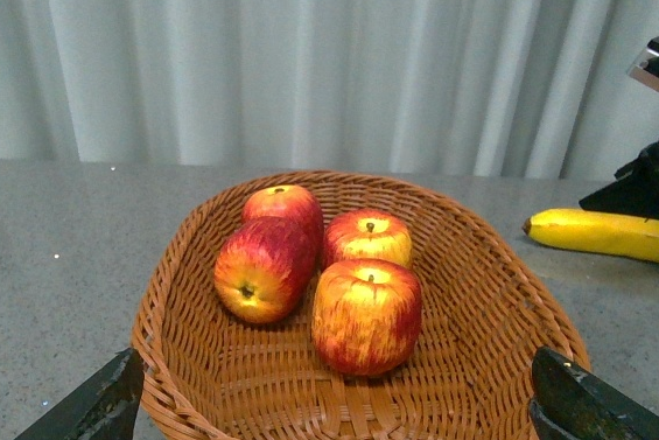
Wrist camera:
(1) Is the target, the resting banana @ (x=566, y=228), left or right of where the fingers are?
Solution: The resting banana @ (x=566, y=228)? right.
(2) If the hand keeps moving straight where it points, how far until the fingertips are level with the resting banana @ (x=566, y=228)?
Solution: 32.7 cm or so.
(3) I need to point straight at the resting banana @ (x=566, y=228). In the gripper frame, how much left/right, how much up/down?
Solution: The gripper should go 26.3 cm to the right and 13.1 cm down.
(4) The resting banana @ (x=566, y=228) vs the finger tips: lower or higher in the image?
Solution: In the image, the resting banana @ (x=566, y=228) appears higher than the finger tips.
